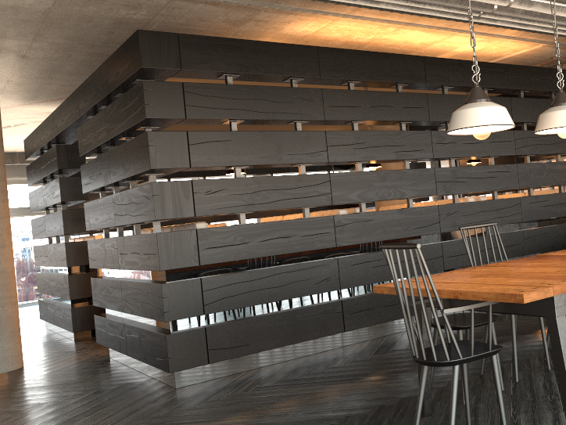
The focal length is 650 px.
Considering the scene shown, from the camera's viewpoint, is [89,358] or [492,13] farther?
[89,358]

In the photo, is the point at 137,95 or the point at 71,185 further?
the point at 71,185

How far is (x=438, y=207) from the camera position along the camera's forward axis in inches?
257

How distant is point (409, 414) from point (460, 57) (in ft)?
18.6

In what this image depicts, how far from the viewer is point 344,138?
6100 mm

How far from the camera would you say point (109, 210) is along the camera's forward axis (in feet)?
21.8

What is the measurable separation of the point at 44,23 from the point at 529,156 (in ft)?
16.5

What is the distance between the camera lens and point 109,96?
21.2ft

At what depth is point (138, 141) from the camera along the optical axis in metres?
5.60

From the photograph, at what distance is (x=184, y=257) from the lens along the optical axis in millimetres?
5446

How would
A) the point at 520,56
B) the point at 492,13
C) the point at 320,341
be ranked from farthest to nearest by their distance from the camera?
the point at 520,56, the point at 320,341, the point at 492,13

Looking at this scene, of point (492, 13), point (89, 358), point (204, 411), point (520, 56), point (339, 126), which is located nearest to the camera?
point (204, 411)

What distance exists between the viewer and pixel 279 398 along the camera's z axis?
4.61m

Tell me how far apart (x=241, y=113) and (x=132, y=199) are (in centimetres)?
113

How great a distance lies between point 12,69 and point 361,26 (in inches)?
150

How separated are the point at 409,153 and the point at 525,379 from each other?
2939 mm

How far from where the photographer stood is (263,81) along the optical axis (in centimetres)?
606

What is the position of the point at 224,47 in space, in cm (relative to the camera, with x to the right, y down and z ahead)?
(-45, -136, 567)

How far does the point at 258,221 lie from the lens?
55.6 ft

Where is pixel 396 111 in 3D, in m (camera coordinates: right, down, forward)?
(1.09, -1.00, 6.37)

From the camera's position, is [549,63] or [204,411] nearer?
[204,411]

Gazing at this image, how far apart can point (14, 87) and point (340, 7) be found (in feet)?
15.1

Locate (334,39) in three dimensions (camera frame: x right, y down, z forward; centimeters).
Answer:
(55, -187, 715)
